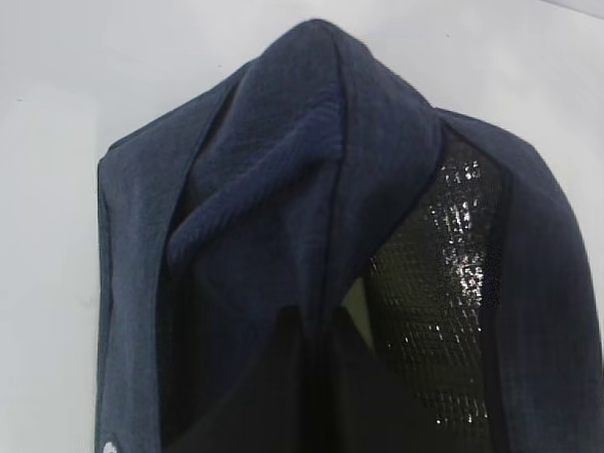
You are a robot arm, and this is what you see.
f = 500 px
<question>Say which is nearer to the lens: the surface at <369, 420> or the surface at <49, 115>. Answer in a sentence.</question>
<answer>In the depth comparison of the surface at <369, 420> and the surface at <49, 115>, the closer one is the surface at <369, 420>.</answer>
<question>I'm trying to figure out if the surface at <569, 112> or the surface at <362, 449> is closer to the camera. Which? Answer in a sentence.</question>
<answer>For the surface at <569, 112> versus the surface at <362, 449>, closer to the camera is the surface at <362, 449>.</answer>
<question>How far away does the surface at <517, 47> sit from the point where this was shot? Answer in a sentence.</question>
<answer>The camera sees the surface at <517, 47> at a depth of 381 millimeters.</answer>
